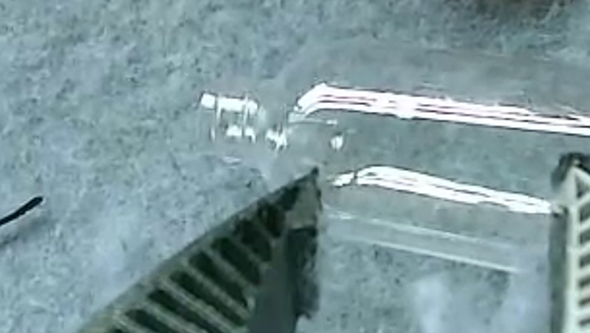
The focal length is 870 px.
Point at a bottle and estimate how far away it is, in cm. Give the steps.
Position in the image: (434, 150)
Edge pixels: (465, 263), (494, 57)
Size in pixels = √((494 − 465)² + (263 − 57)²) = 208 px
Real size ≈ 4.6 cm
Depth = focal length × real size / size in pixels = 870 × 4.6 / 208 = 19.2 cm
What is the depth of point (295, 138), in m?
0.208
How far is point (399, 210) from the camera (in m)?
0.196
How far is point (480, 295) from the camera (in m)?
0.186
